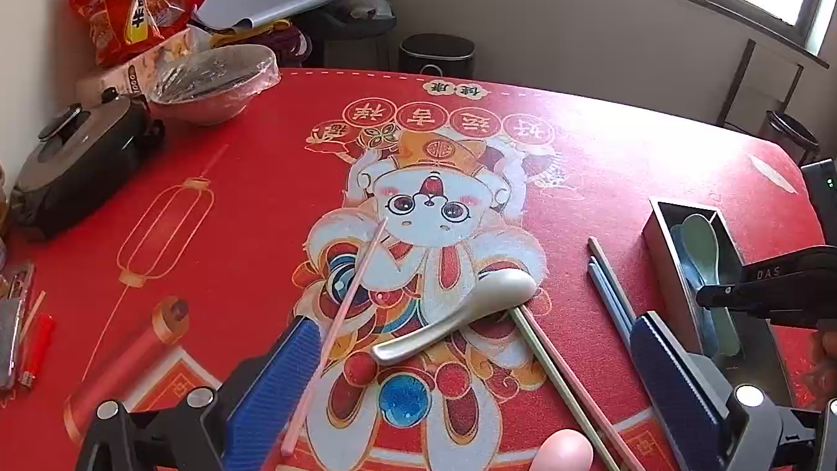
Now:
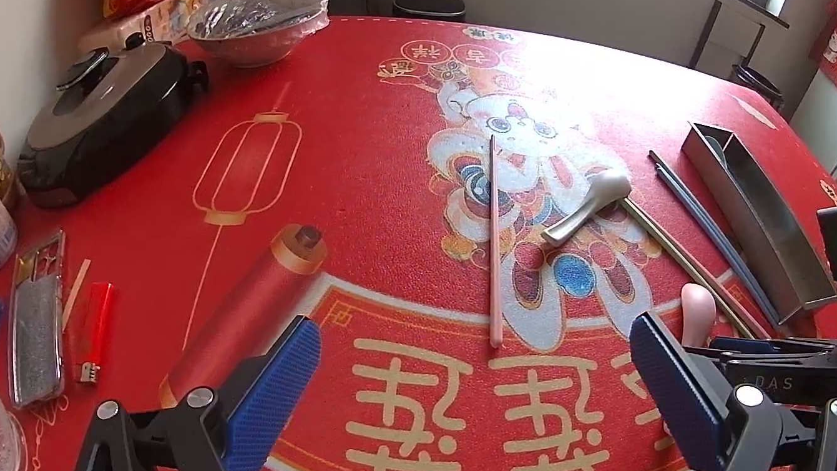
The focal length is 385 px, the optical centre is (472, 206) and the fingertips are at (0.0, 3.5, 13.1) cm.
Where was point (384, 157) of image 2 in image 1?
[269, 236]
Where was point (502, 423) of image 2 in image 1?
out of view
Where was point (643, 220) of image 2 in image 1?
[532, 339]
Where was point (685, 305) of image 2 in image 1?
[539, 459]
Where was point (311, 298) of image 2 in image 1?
[164, 366]
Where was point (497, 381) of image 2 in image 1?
out of view
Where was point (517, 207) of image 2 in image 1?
[372, 309]
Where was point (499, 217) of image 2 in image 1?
[344, 319]
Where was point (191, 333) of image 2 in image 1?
[90, 369]
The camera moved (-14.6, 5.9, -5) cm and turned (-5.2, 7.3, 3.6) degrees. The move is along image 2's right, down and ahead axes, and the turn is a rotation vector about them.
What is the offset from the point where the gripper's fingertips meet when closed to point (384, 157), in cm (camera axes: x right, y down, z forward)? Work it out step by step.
Match in image 1: (269, 236)
Lens distortion: too large to triangulate
Depth by eye ~ 34.3 cm
Right of the camera ~ -8.0 cm
Down from the camera ~ -4.5 cm
Offset = (right, down, depth) - fingertips = (-8.0, -4.5, 34.3) - (0.0, 3.5, 13.1) = (-8.0, -8.0, 21.2) cm
Between the fingers? no
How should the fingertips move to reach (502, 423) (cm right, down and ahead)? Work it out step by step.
Match in image 1: out of view, so can't triangulate
Depth by eye ~ 19.9 cm
Right of the camera ~ 1.8 cm
Down from the camera ~ 12.6 cm
Offset = (right, down, depth) - fingertips = (1.8, 12.6, 19.9) - (0.0, 3.5, 13.1) = (1.8, 9.1, 6.8) cm
Between the fingers? no
